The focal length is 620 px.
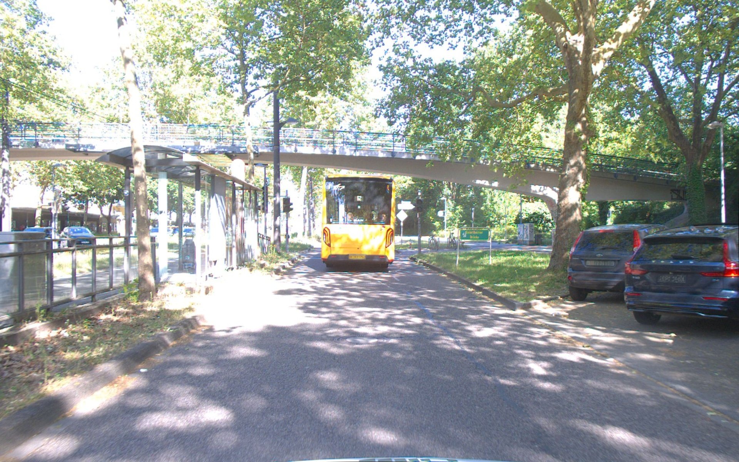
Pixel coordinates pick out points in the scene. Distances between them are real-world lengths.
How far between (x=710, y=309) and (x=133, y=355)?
286 inches

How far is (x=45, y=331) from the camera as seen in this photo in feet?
24.9

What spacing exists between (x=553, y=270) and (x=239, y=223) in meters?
8.61

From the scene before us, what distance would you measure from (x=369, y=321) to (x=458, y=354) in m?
2.78

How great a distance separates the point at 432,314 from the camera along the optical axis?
1099 centimetres

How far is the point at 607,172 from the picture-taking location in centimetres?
3682

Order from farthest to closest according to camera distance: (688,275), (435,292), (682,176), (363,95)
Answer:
(363,95) > (682,176) > (435,292) > (688,275)

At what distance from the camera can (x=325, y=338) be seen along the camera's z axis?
8532 millimetres

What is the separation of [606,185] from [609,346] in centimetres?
3239

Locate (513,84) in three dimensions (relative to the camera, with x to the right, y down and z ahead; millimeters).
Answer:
(4629, -4562, 20876)

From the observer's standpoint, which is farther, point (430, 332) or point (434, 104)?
point (434, 104)

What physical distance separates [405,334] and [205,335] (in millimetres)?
2790

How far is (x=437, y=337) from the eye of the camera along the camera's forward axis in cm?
867

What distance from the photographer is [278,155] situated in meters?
29.2

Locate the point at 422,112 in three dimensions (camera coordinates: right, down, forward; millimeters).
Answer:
(1938, -4503, 25643)

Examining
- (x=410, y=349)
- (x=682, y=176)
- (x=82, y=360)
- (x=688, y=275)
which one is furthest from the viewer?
(x=682, y=176)

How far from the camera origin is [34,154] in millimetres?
33465

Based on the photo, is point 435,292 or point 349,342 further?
point 435,292

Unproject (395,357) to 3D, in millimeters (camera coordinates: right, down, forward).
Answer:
(234, 1462, 7348)

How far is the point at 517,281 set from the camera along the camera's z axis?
48.9 ft

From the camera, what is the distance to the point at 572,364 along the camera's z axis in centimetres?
703

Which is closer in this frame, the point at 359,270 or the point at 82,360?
the point at 82,360

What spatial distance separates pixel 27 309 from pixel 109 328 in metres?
1.00
